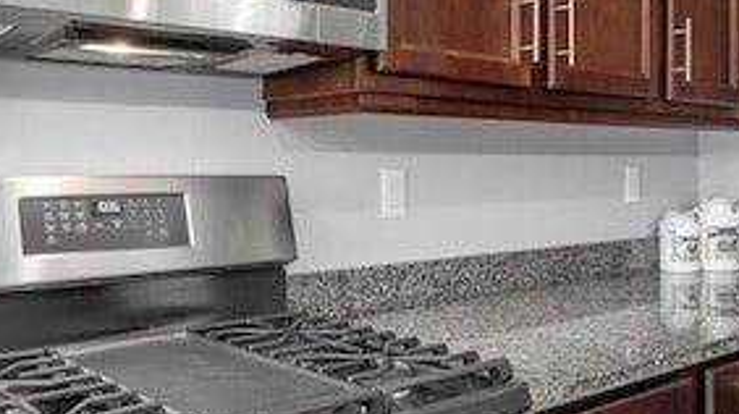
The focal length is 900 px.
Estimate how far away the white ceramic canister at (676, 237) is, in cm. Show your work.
Edge pixels: (680, 209), (680, 275)
Actual size ~ 18.9 cm
Size in pixels = 275 - 209 = 66 px
Depth = focal length * actual size / size in pixels = 900 * 18.9 / 66 = 257.7 cm
